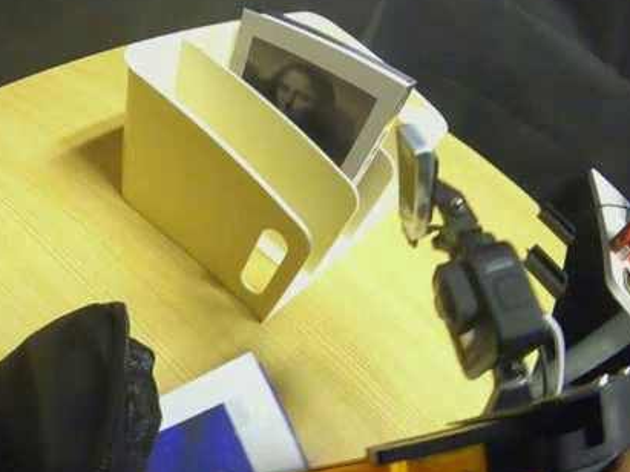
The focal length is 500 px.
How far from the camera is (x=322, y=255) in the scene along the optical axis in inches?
19.70

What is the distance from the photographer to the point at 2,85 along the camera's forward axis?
541 millimetres

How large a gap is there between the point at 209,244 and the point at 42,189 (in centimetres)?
19.7

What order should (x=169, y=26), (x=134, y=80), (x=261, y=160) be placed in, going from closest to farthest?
1. (x=134, y=80)
2. (x=261, y=160)
3. (x=169, y=26)

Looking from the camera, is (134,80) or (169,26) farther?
(169,26)

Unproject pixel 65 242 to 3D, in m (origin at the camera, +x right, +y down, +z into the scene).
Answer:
(-0.237, 0.003, 0.428)

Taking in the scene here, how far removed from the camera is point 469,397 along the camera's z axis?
1.747 feet

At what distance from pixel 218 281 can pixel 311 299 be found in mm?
102

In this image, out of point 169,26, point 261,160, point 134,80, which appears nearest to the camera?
point 134,80

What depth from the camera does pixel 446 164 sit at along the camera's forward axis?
0.84m

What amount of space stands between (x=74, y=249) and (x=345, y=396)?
307 millimetres

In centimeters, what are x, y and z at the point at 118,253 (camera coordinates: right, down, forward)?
(-18.7, 1.8, 44.4)

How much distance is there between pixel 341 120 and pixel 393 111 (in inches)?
2.13

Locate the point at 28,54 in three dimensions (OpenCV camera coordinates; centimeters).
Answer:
(-33.0, -29.4, 53.5)

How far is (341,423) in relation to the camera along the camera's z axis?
1.412 feet

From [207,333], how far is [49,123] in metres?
0.36

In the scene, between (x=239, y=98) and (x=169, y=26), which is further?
(x=169, y=26)

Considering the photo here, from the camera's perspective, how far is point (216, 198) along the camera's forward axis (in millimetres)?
408

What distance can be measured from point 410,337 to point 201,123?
33.6 centimetres

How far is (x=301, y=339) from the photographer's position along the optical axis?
47.0 centimetres

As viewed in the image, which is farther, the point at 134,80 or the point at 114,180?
the point at 114,180

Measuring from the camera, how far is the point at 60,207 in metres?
0.45

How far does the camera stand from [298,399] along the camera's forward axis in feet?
1.40
